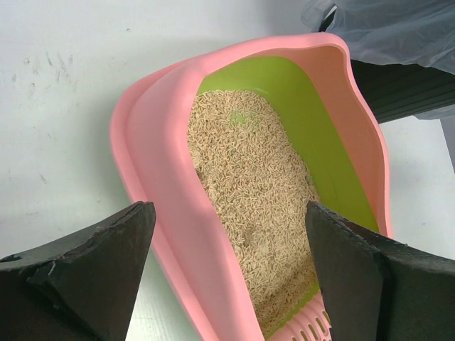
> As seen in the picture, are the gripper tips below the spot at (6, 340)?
No.
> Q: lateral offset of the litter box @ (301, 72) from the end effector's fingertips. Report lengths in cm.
8.9 cm right to line up with the litter box @ (301, 72).
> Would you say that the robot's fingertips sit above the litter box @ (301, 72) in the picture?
No.
